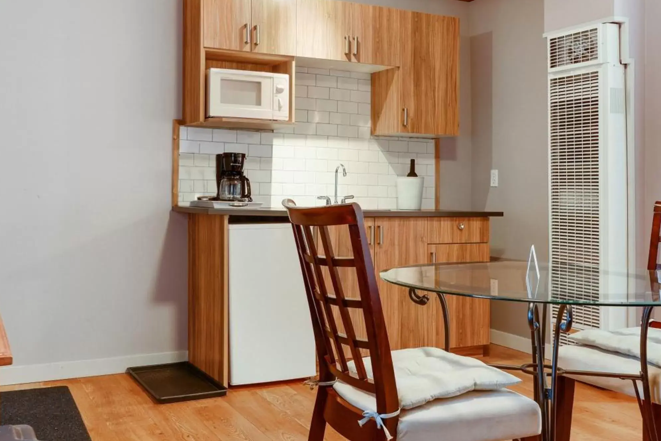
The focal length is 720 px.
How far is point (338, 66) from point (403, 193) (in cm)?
91

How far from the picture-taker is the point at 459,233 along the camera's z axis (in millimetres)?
4413

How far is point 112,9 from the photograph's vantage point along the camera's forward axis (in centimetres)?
398

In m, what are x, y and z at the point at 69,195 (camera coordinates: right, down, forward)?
(-1.43, -0.14, 3.91)

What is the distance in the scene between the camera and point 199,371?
4002mm

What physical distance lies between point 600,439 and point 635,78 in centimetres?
192

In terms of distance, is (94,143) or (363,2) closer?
(94,143)

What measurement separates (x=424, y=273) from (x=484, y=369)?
0.48 metres

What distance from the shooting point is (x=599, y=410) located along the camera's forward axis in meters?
3.48

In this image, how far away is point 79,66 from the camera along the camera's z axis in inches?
154

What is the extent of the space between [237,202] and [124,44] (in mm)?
1092

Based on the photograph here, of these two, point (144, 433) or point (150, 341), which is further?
point (150, 341)

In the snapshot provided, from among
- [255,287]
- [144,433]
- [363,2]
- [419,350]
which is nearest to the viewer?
[419,350]

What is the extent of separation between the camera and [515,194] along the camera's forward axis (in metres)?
4.79

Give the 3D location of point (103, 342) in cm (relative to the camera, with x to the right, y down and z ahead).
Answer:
(-128, 69, 403)

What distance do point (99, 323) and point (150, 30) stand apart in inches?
66.0

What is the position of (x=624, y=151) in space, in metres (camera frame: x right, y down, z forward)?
(1.54, -0.36, 3.83)

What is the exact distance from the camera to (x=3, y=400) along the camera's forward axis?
343cm

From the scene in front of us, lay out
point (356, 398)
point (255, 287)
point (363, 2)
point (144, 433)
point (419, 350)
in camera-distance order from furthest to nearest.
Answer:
point (363, 2) → point (255, 287) → point (144, 433) → point (419, 350) → point (356, 398)

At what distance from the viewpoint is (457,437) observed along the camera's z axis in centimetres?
185

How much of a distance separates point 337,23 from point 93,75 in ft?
4.71

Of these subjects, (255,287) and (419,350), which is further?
(255,287)

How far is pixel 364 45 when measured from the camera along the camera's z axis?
14.4ft
